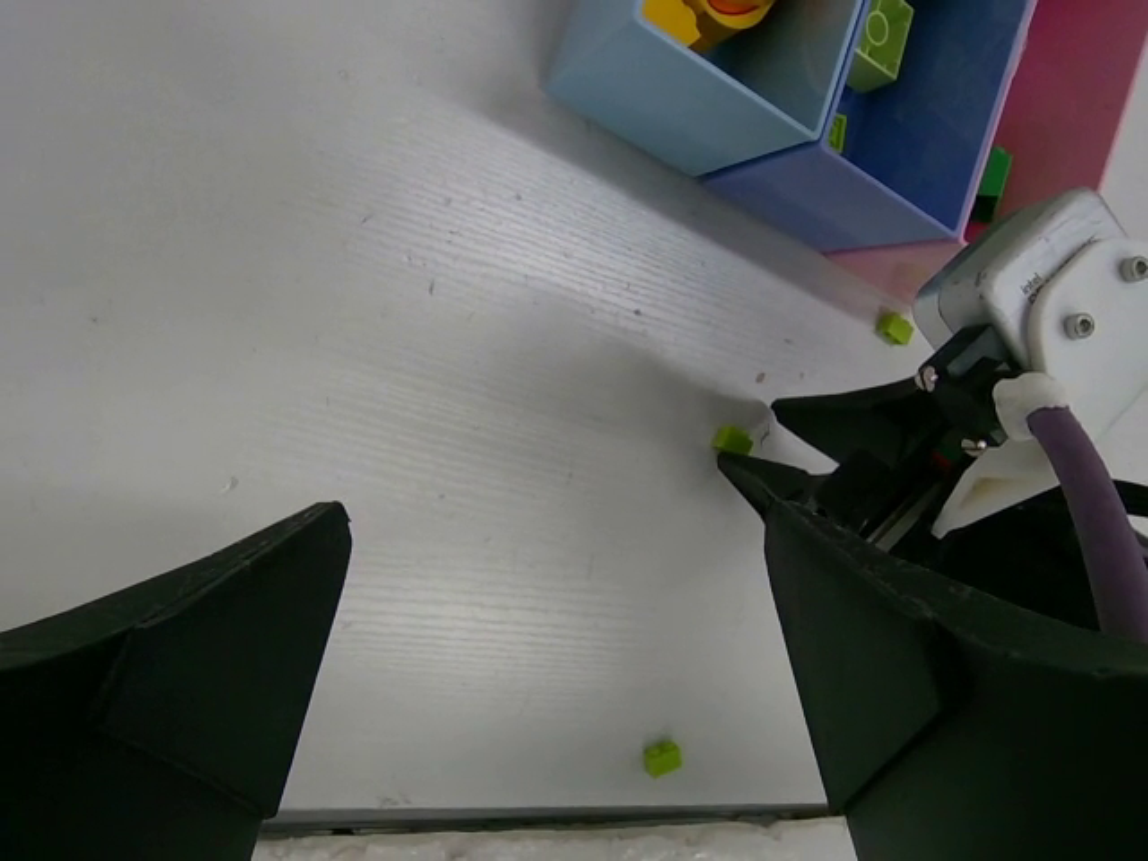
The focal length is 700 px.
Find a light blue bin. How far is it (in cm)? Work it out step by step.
Position in the image: (704, 115)
Endpoints: (547, 87), (836, 87)
Size in pixels = 836 - 547 = 289 px
Actual size ~ 9.9 cm
Distance from the camera = focal length * actual size / size in pixels = 700 * 9.9 / 289 = 24.0 cm
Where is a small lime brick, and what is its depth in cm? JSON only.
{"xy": [664, 757], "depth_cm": 32.1}
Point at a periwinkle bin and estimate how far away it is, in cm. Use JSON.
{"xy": [903, 169], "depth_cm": 28.9}
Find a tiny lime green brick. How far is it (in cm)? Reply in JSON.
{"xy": [730, 440], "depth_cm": 31.6}
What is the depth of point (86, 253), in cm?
20.6
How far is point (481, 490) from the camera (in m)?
0.270
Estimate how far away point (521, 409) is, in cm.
27.3
